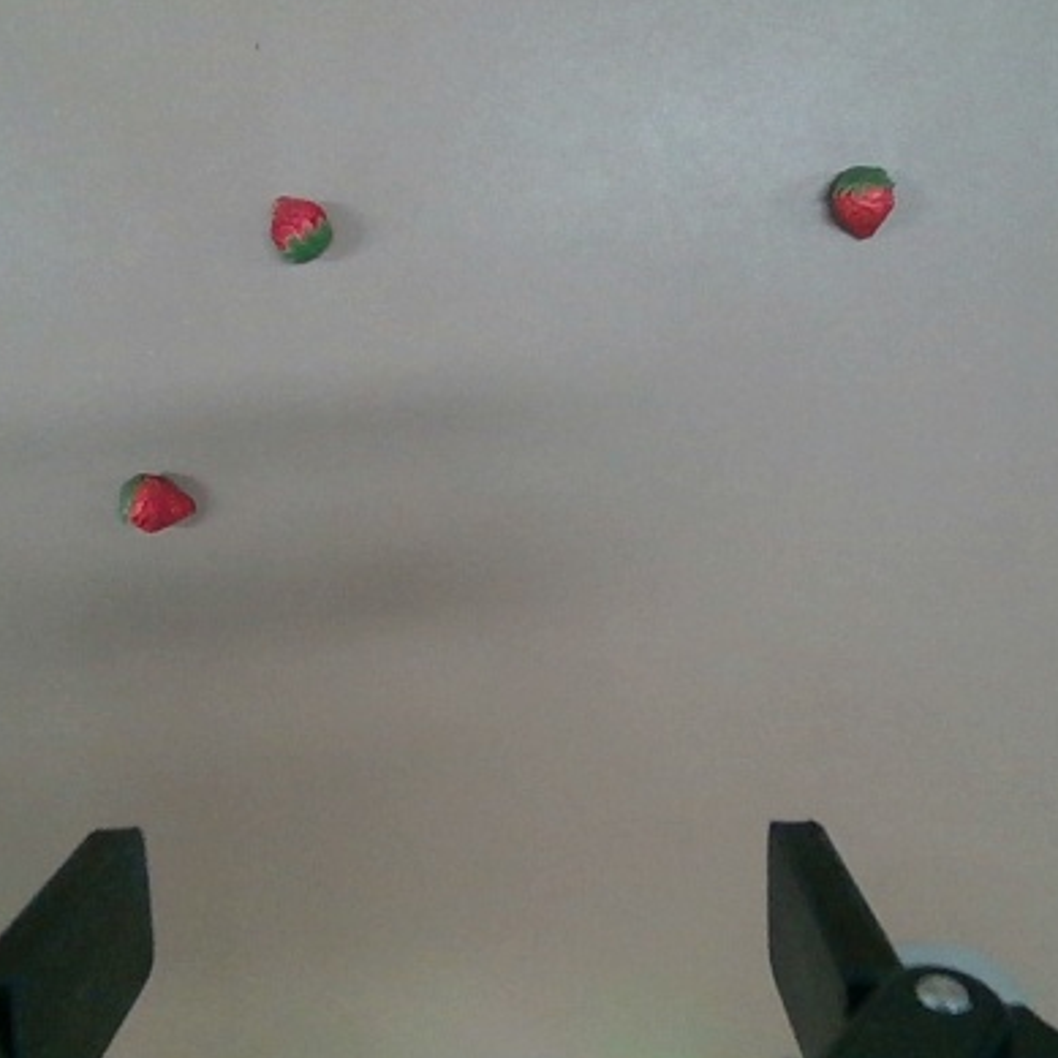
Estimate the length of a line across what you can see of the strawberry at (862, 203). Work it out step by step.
Actual size ≈ 3.6 cm
Opposite edges: (862, 167), (862, 237)
Size in the image = 237 − 167 = 70 px
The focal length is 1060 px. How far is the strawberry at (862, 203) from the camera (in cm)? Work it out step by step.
Depth = focal length × actual size / size in the image = 1060 × 3.6 / 70 = 54.5 cm
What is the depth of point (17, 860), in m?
0.652
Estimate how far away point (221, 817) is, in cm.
64.4
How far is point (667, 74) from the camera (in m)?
0.549
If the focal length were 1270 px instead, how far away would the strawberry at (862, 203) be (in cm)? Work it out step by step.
Depth = focal length × actual size / size in the image = 1270 × 3.6 / 70 = 65.3 cm
